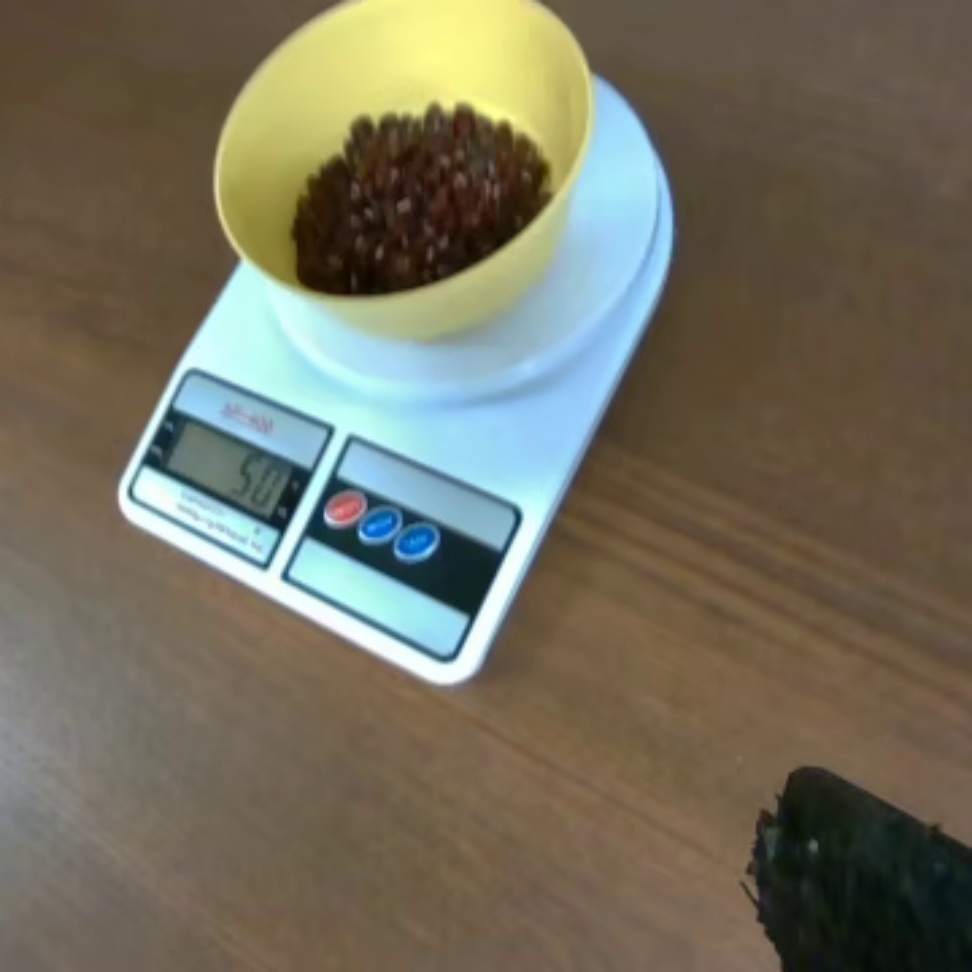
Operator: What's the left-right and up-down distance between where the gripper is pointing and the bowl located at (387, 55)?
[A] 0.01 meters to the right, then 0.08 meters up [B] 0.01 meters to the right, then 0.08 meters down
Robot: A
Operator: In this image, is the scale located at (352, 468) less than 0.42 meters from the tips of the fingers?
[A] Yes [B] No
Robot: A
Operator: What's the forward offset of the bowl from the fingertips along the tool axis?
[A] 0.87 meters [B] 0.59 meters [C] 0.27 meters [D] 0.39 meters
Robot: C
